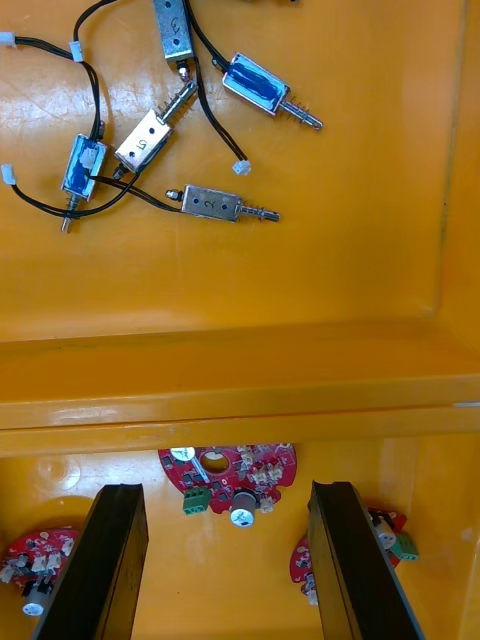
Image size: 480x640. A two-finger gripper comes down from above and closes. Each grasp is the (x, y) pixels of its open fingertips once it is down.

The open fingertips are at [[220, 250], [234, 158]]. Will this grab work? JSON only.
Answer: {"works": true}

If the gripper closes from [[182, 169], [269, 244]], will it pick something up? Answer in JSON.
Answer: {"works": true}

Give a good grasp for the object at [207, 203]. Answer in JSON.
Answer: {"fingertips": [[226, 240], [237, 173]]}

